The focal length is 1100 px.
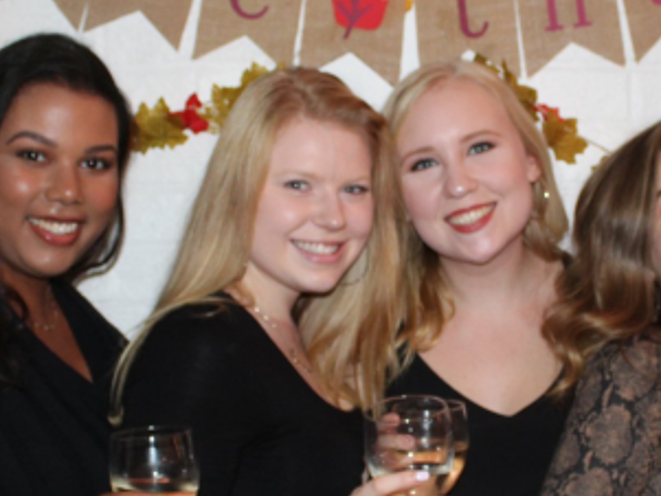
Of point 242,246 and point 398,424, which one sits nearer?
point 398,424

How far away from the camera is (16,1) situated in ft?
8.31

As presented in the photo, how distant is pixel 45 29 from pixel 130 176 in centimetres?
37

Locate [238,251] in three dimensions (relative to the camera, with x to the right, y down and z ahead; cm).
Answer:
(-15, 1, 186)

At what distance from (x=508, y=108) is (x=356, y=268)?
0.43 metres

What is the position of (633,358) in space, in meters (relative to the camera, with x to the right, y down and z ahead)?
(0.49, 0.18, 1.73)

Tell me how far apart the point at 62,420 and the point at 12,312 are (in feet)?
0.61

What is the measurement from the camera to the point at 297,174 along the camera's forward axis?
185cm

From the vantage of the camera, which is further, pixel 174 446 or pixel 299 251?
pixel 299 251

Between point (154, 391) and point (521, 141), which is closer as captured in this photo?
point (154, 391)

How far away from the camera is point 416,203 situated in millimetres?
2052

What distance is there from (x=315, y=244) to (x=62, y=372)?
1.50 ft

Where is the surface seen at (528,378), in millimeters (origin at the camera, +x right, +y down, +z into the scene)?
(363, 240, 1976)

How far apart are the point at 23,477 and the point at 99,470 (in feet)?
0.40

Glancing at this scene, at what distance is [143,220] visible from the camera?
2550 millimetres

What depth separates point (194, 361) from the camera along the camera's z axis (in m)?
1.67

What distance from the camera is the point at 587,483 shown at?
164 centimetres

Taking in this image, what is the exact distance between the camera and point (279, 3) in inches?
98.1

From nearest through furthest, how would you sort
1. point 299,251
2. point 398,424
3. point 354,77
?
point 398,424 < point 299,251 < point 354,77

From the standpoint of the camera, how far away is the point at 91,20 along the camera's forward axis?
251cm

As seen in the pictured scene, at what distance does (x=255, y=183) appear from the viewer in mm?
1856

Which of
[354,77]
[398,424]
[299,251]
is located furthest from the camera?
[354,77]

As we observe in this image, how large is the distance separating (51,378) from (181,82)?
3.11ft
